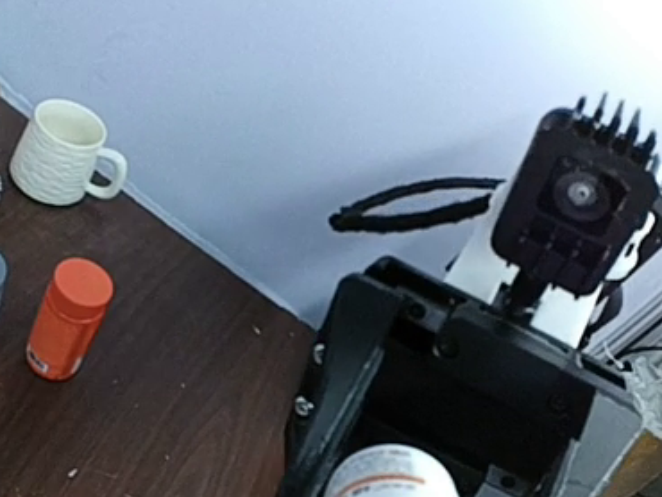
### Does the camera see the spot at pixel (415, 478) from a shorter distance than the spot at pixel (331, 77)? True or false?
True

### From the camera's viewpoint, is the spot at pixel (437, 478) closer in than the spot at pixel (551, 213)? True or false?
True

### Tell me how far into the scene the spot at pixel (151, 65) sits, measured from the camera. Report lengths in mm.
740 mm

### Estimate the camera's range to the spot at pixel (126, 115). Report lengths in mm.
775 mm

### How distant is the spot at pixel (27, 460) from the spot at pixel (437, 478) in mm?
431 mm

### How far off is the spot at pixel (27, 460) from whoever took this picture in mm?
427 mm

